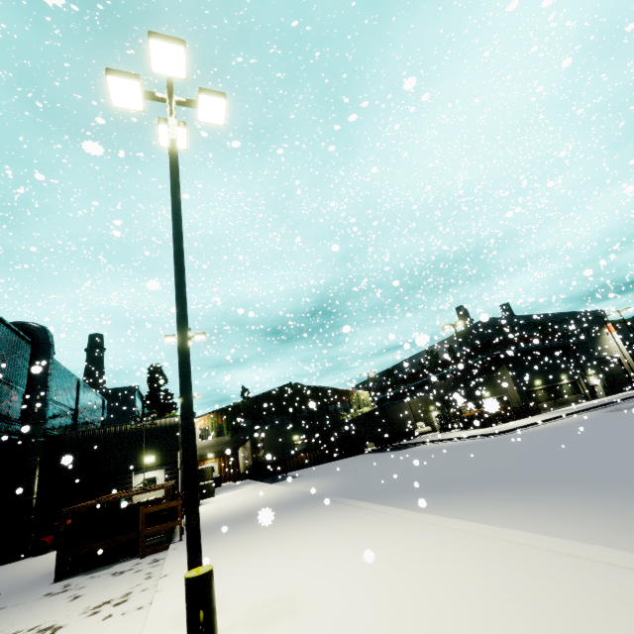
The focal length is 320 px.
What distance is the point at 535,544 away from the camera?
433cm

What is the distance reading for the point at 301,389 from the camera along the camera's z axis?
4353 centimetres

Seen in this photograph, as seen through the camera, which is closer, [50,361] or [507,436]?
[50,361]

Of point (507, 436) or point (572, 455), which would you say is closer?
point (572, 455)

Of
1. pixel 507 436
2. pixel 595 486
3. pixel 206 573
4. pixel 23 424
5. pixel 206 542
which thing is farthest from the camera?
pixel 507 436

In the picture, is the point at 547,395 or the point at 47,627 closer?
the point at 47,627

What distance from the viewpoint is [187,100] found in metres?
7.37

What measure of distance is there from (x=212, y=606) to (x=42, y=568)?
1385 centimetres

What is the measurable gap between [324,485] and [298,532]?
9758mm

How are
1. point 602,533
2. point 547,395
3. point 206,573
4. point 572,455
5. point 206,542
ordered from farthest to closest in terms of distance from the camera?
point 547,395
point 572,455
point 206,542
point 602,533
point 206,573

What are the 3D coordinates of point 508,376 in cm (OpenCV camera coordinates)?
(2031, 635, 3359)

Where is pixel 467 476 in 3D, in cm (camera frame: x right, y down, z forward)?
(529, 564, 1118)

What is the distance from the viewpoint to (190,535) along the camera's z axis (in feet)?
13.5

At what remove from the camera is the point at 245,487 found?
72.9 feet

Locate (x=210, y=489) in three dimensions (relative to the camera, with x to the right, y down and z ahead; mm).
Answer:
(-6944, 11273, 20672)

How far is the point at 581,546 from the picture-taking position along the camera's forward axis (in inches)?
157

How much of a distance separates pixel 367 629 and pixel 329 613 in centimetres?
68

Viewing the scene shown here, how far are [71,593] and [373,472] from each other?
14.0m

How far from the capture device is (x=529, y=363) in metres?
35.5

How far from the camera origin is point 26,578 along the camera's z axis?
9.98 m

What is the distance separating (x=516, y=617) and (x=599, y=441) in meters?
13.3

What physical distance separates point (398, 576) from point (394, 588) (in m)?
0.36

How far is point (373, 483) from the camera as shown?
551 inches
